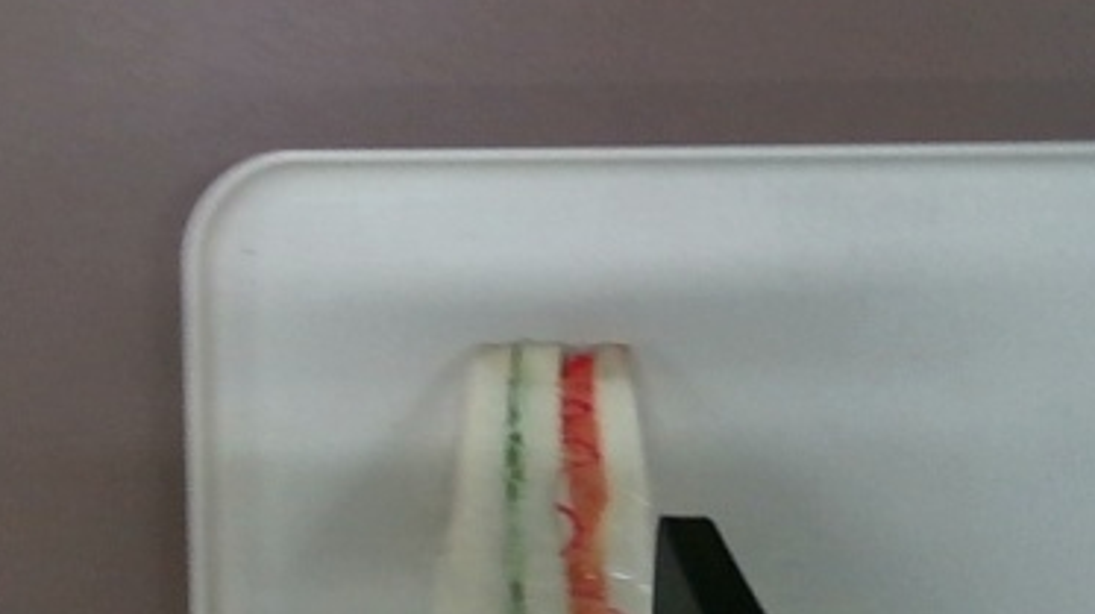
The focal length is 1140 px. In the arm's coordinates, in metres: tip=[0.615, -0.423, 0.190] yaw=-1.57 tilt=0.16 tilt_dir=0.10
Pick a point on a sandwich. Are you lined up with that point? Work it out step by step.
Sandwich: at (547, 591)
Where the gripper would land: (381, 330)
Error right in the image ≈ 0.045 m
Error up in the image ≈ -0.063 m
Image right, in the arm's axes = (cos(yaw), sin(yaw)) = (cos(-1.57), sin(-1.57)) = (0.001, -1.000)
Image up, in the arm's axes = (-sin(yaw), cos(yaw)) = (1.000, 0.001)
Move = error right · image right + error up · image up = 0.045 · (0.001, -1.000) + (-0.063) · (1.000, 0.001) = (-0.063, -0.045) m
New position = tip + move = (0.615, -0.423) + (-0.063, -0.045) = (0.552, -0.468) m
Distance to move = √((-0.063)² + (-0.045)²) = 0.077 m
Lined up (within 0.02 m)? 0.077 ≥ 0.02, so no
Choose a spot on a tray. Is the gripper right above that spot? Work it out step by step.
Tray: at (993, 442)
Where the gripper would land: (381, 330)
Error right in the image ≈ 0.190 m
Error up in the image ≈ -0.038 m
Image right, in the arm's axes = (cos(yaw), sin(yaw)) = (cos(-1.57), sin(-1.57)) = (0.001, -1.000)
Image up, in the arm's axes = (-sin(yaw), cos(yaw)) = (1.000, 0.001)
Move = error right · image right + error up · image up = 0.190 · (0.001, -1.000) + (-0.038) · (1.000, 0.001) = (-0.038, -0.190) m
New position = tip + move = (0.615, -0.423) + (-0.038, -0.190) = (0.577, -0.613) m
Distance to move = √((-0.038)² + (-0.190)²) = 0.194 m
Lined up (within 0.02 m)? 0.194 ≥ 0.02, so no
